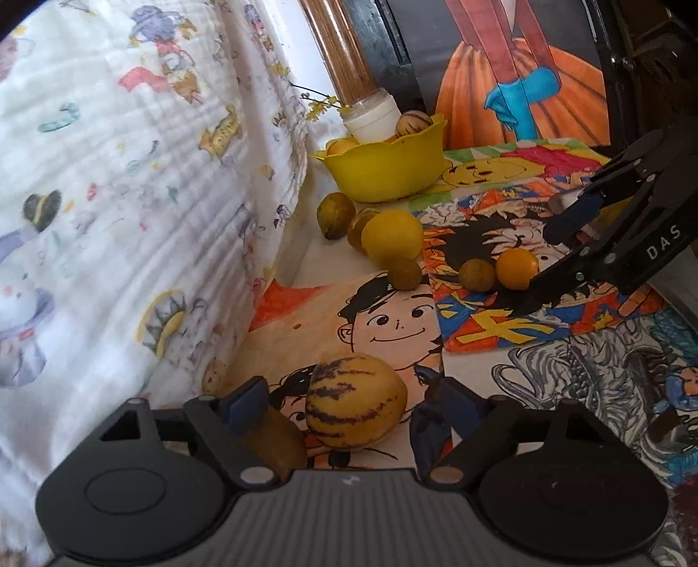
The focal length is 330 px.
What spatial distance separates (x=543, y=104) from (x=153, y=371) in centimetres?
99.7

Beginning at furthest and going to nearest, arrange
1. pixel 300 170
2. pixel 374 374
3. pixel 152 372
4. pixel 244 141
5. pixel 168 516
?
pixel 300 170 → pixel 244 141 → pixel 374 374 → pixel 152 372 → pixel 168 516

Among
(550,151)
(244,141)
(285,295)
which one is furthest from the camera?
(550,151)

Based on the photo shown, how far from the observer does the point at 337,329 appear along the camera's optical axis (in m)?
0.26

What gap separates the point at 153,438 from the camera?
0.221 ft

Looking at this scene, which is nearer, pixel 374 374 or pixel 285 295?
pixel 374 374

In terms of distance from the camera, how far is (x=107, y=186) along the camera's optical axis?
3.89 inches

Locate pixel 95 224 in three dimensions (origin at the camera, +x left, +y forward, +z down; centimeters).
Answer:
(9.9, 9.3, -3.0)

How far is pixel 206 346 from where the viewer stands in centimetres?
15.2

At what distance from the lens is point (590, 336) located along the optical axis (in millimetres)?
166

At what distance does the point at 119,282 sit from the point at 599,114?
1.13m

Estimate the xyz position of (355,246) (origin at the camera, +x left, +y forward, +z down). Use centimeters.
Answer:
(-0.4, 35.6, -6.2)

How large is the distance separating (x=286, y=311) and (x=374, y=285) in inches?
3.37

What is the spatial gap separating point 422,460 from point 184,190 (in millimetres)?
187

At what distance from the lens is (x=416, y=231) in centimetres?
29.4

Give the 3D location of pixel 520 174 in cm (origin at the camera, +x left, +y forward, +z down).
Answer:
(-25.7, 41.8, -19.5)

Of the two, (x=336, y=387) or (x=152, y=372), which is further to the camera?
(x=336, y=387)

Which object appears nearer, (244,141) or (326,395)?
(326,395)

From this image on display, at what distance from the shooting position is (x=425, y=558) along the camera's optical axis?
0.04 meters

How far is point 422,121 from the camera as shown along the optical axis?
36.7cm

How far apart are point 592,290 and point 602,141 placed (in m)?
0.90

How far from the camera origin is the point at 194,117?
6.11 inches

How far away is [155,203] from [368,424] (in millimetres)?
144
